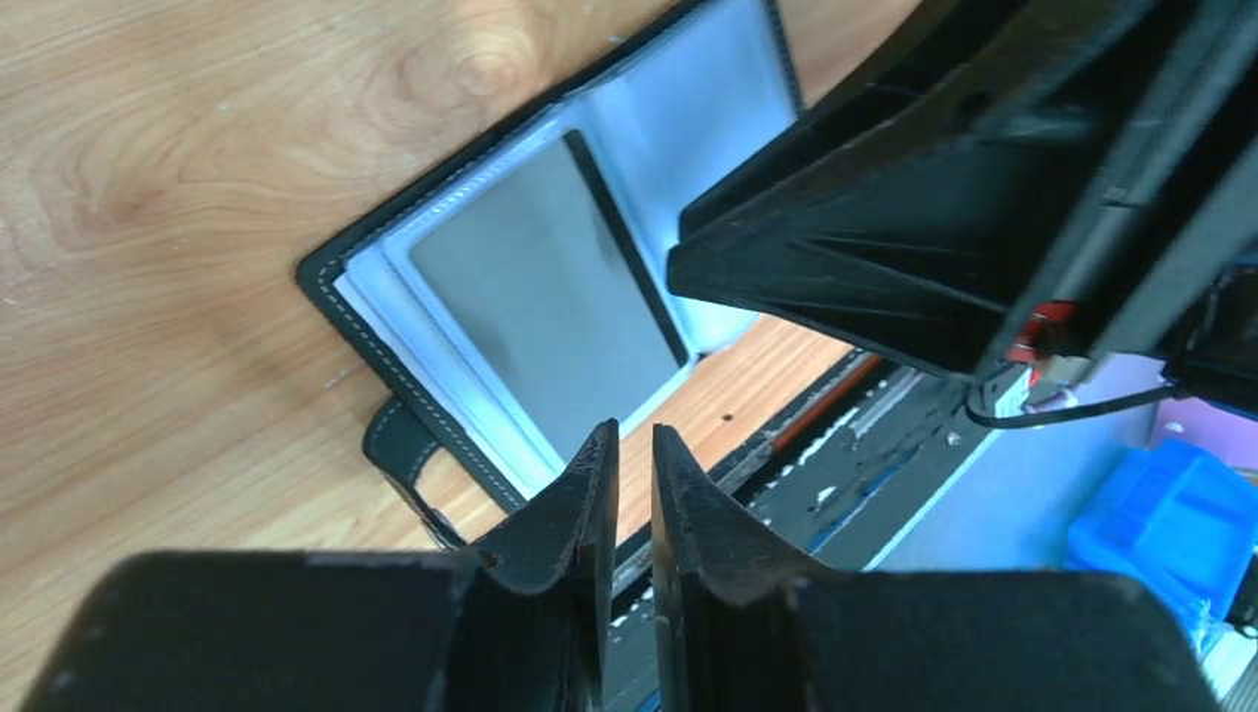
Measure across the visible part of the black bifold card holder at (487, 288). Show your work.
Real span ≈ 14.8 cm
Edges: (395, 393), (796, 116)
Span in pixels = sqrt((796 - 395)^2 + (393 - 116)^2) = 487 px
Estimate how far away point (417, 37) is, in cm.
14.3
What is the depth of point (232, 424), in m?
0.148
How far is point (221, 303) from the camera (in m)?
0.138
